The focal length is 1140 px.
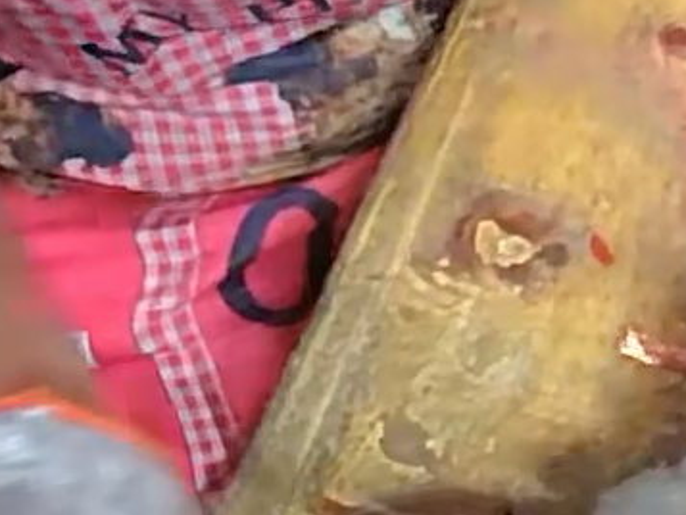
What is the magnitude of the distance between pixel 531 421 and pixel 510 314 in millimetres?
31

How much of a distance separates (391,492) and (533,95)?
0.402 feet

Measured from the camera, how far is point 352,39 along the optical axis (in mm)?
367

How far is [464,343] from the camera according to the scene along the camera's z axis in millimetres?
320

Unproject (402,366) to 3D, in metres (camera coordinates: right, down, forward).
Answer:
(0.017, 0.030, 0.321)

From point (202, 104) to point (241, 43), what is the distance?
50mm

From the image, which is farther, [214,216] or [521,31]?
[214,216]

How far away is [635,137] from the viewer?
328 millimetres

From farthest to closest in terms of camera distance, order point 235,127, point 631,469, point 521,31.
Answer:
point 235,127 > point 521,31 > point 631,469

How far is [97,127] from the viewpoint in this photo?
0.407 m

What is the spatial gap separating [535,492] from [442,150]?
0.334 ft

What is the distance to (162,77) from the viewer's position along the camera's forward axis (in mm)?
343

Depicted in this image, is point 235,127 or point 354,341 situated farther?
point 235,127

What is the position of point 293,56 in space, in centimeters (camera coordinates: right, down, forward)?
(-1.5, -6.4, 36.9)

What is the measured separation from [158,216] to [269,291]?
0.155 ft

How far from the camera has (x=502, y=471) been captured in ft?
1.018

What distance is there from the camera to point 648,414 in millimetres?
308

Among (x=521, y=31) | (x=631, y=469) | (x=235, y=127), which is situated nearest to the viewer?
(x=631, y=469)

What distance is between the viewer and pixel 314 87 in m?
0.383

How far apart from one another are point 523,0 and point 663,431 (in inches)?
5.37

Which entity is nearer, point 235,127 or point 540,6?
point 540,6

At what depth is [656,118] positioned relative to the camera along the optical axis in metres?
0.330

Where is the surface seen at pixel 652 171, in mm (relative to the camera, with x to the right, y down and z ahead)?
(90, -25, 325)
